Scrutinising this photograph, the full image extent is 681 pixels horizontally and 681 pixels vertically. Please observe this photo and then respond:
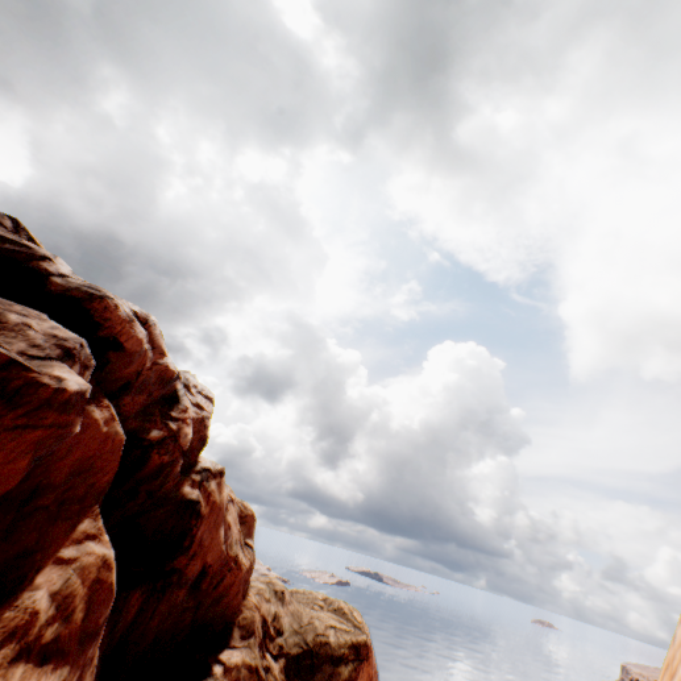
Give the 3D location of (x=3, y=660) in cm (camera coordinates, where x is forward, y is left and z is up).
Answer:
(711, 533, -505)

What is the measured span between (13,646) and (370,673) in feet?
61.2

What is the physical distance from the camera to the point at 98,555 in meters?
9.92

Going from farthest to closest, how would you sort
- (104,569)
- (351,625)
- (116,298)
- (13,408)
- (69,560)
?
(351,625), (116,298), (104,569), (69,560), (13,408)

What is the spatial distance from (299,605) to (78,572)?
17471mm

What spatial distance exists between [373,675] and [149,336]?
1981 centimetres

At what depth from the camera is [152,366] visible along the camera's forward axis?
1349 centimetres

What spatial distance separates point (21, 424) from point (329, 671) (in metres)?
18.7

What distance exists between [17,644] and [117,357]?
6296 mm

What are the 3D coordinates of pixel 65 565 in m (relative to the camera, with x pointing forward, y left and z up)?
(9.02, 5.60, -4.56)

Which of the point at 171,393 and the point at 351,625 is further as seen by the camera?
the point at 351,625

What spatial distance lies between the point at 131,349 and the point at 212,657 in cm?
1157

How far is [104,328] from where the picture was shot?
11034 millimetres

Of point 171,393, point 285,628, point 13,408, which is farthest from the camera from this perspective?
point 285,628

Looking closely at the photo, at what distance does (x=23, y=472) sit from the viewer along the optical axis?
7.16 meters

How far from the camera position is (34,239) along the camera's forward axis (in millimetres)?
12739

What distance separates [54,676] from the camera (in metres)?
7.98

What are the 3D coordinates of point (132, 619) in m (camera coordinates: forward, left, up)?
(13.04, 6.11, -8.20)

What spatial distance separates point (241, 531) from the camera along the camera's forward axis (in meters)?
22.1

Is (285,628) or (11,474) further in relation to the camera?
(285,628)

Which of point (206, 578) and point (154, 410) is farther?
point (206, 578)

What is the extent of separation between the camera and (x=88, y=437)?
391 inches

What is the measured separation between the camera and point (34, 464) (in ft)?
26.1
